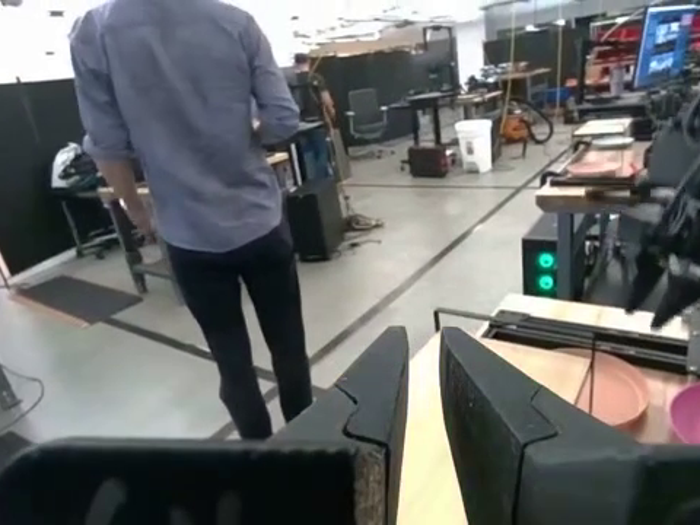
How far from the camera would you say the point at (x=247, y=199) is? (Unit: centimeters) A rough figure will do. 142 centimeters
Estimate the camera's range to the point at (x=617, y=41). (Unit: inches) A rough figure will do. 128 inches
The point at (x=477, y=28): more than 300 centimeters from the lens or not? Yes
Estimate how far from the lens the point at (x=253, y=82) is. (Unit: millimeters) 1340 millimeters
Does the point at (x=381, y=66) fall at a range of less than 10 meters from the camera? Yes
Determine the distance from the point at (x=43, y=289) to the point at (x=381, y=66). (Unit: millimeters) 4402 millimeters
